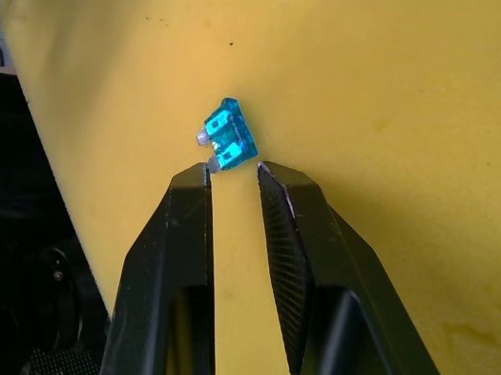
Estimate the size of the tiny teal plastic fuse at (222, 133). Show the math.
True span ≈ 1.9 cm
Endpoints: (213, 111), (236, 166)
Span in pixels = √((236 − 213)² + (166 − 111)²) = 60 px
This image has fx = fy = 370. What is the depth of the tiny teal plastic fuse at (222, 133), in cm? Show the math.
Distance = focal length × true span / span in pixels = 370 × 1.9 / 60 = 11.7 cm
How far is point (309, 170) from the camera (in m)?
0.099
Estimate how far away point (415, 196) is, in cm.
8.1
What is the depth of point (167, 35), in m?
0.145
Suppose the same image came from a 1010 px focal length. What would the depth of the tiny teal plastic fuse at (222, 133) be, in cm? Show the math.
Distance = focal length × true span / span in pixels = 1010 × 1.9 / 60 = 32.0 cm
